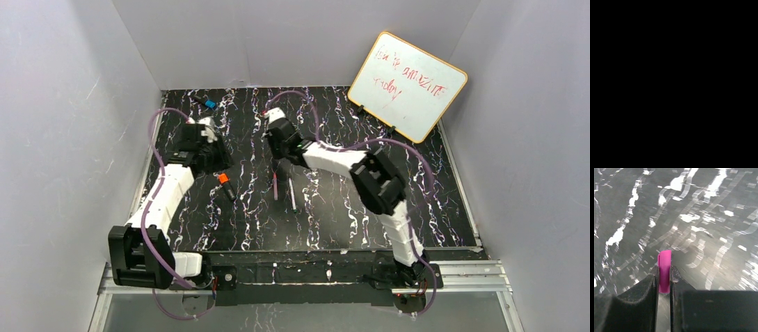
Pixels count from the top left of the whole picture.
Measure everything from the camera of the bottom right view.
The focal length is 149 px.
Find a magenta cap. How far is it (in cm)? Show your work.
Position in the image: (665, 260)
Endpoints: (664, 250), (664, 293)
Apparent size = 293 − 250 = 43 px
Real size ≈ 4.2 cm
Depth = focal length × real size ÷ apparent size = 149 × 4.2 ÷ 43 = 14.6 cm
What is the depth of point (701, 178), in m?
0.199
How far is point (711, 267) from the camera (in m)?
0.195
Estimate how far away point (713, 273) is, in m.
0.194
